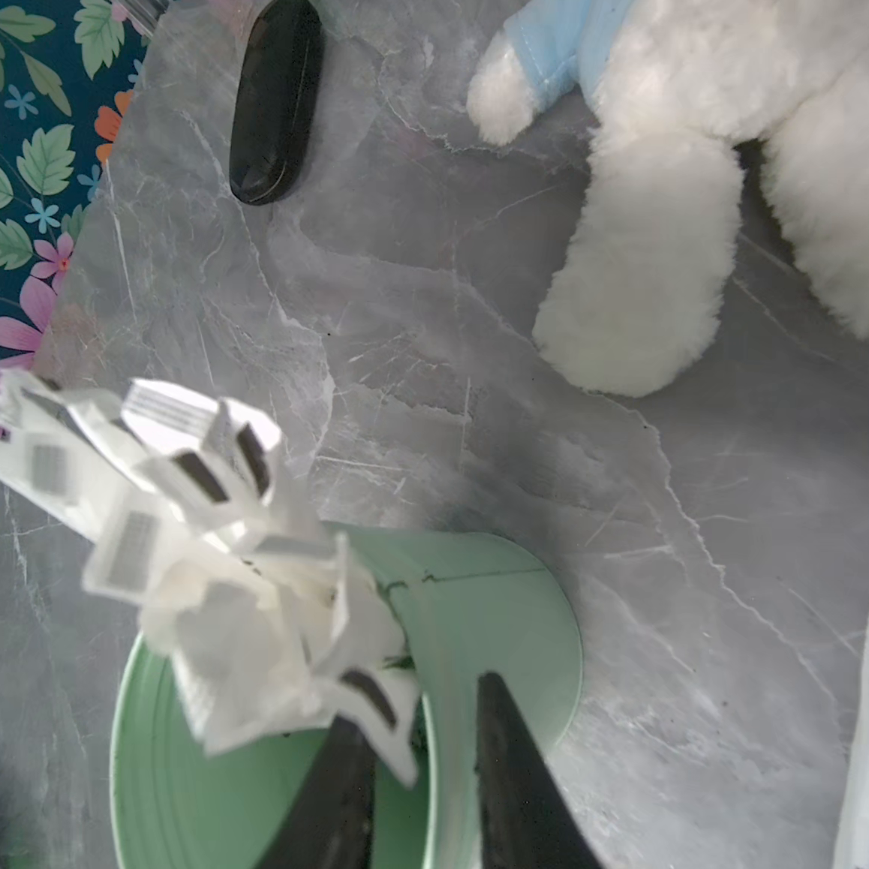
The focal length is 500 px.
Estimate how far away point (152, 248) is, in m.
0.458
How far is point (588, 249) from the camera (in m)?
0.213
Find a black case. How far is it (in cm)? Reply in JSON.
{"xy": [275, 93], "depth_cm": 36.5}
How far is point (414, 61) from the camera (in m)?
0.355
